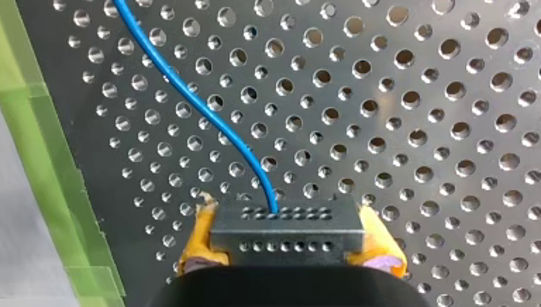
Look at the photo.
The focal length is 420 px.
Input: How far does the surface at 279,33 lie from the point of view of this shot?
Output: 0.212 meters
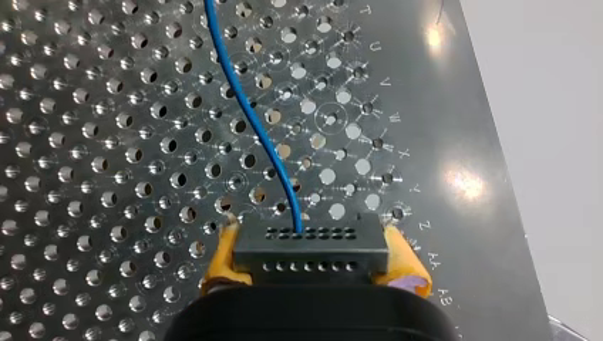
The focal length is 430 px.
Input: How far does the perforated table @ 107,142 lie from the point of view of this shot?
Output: 0.240 meters
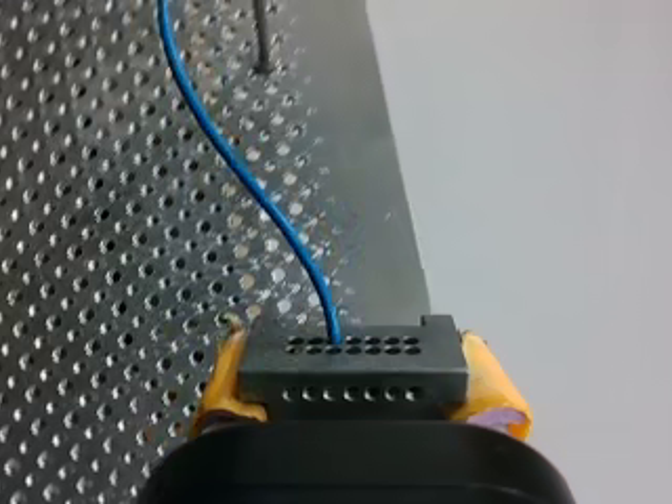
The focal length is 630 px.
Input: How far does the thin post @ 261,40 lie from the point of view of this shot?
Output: 0.390 meters
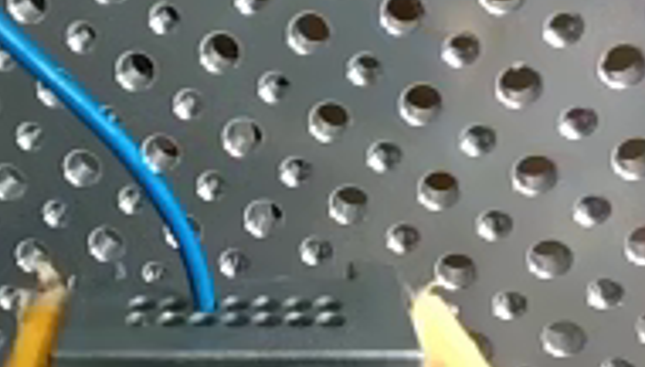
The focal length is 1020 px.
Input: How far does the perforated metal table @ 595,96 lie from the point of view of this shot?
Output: 0.217 meters
